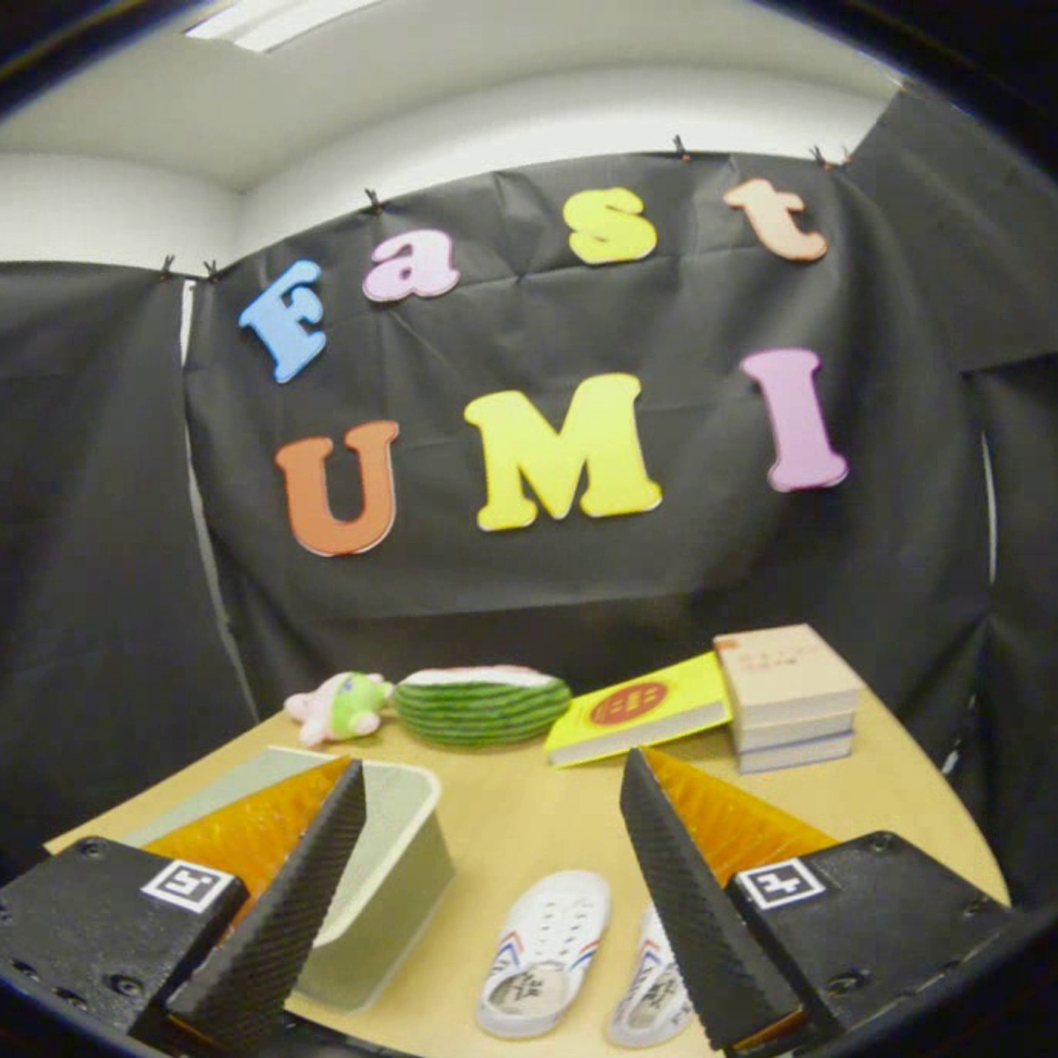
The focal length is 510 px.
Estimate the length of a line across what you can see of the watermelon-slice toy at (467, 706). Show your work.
Real size: about 29.2 cm
Endpoints: (396, 711), (570, 700)
Apparent size = sqrt((570 - 396)^2 + (711 - 700)^2) = 174 px
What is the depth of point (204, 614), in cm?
138.7
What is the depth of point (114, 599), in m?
1.129
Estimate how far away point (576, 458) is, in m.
1.037
